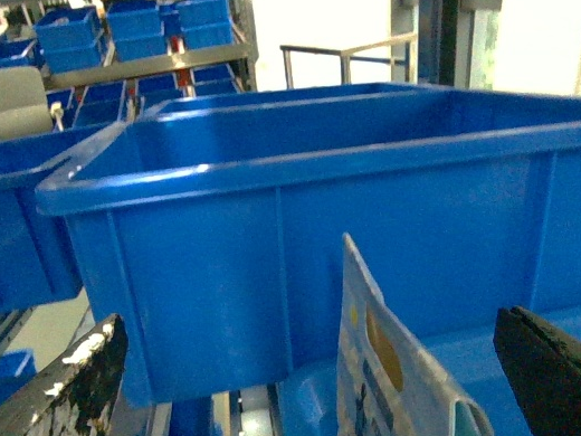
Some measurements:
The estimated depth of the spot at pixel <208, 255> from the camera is 284 millimeters.
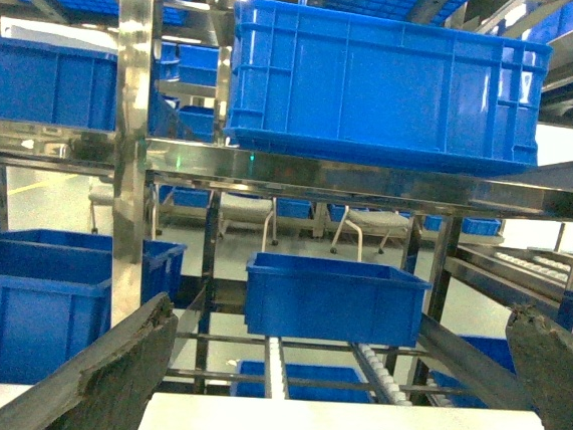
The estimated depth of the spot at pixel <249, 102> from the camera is 490 millimeters.
